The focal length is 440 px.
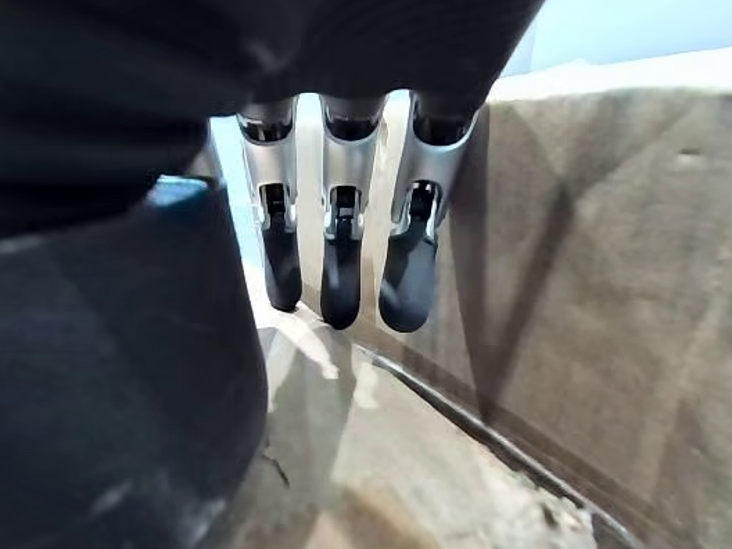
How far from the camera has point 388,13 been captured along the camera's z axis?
6.6 cm

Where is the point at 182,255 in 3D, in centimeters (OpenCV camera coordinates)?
(-3.0, -0.3, 7.0)

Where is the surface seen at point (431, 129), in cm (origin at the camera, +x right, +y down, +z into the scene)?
(1.6, -3.6, 11.5)

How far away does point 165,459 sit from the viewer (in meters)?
0.075

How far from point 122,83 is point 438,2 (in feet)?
0.147

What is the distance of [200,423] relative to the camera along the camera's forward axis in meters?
0.081

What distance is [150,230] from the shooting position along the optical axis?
2.50 inches

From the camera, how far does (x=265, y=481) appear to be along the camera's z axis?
10.6 centimetres

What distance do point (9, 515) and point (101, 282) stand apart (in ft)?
0.116

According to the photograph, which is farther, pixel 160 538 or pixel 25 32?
pixel 160 538

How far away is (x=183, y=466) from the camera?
0.258 feet

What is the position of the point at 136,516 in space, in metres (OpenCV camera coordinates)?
(-0.040, 0.042, 0.071)

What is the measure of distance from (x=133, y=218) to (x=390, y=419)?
0.289ft

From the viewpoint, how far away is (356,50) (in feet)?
0.240

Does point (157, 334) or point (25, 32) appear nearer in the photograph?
point (25, 32)

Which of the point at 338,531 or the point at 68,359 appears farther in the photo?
the point at 338,531

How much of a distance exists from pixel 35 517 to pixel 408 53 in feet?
0.301

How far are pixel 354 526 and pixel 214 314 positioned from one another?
0.196ft

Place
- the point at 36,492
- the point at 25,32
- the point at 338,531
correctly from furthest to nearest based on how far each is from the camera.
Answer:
the point at 338,531
the point at 36,492
the point at 25,32

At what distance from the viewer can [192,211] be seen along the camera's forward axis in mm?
71

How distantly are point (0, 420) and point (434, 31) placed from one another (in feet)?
0.276

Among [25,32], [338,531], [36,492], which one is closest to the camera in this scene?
[25,32]

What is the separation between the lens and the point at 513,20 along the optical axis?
0.237ft
